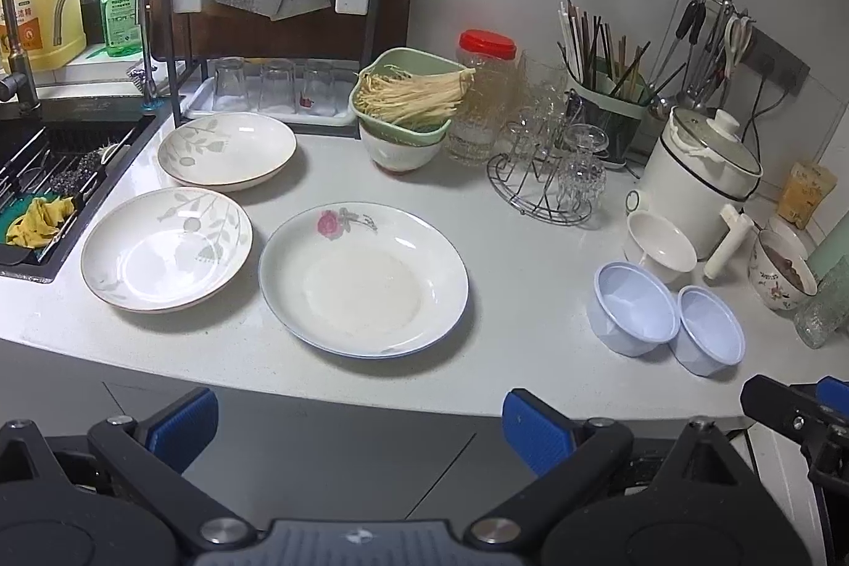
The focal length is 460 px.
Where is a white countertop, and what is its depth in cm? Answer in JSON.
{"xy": [516, 294], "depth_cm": 48.6}
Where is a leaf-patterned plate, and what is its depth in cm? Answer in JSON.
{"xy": [166, 249], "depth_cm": 46.9}
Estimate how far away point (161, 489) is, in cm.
6.8
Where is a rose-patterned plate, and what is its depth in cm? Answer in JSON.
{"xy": [362, 281], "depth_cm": 46.5}
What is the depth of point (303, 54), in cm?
64.7
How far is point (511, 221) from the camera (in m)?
0.57
